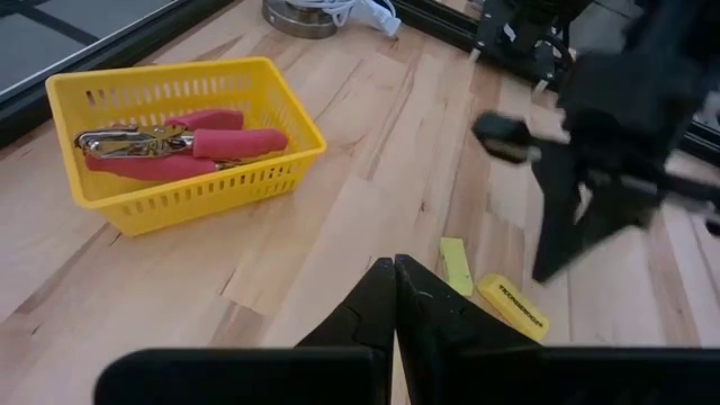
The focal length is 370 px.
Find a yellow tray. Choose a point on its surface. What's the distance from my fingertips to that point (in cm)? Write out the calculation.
Where the fingertips would meet: at (396, 269), depth ≈ 11.0 cm
Yellow tray: at (101, 99), depth ≈ 25.7 cm
Forward = object depth - fingertip depth = 25.7 - 11.0 = 14.7 cm
Right of the fingertips ≈ -19.6 cm
Down from the fingertips ≈ -9.5 cm
Straight-line distance = √(forward² + right² + down²) = √(14.7² + (-19.6)² + (-9.5)²) = 26.3 cm
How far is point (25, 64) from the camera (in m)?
1.415
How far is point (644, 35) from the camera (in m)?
0.235
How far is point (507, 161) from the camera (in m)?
0.307
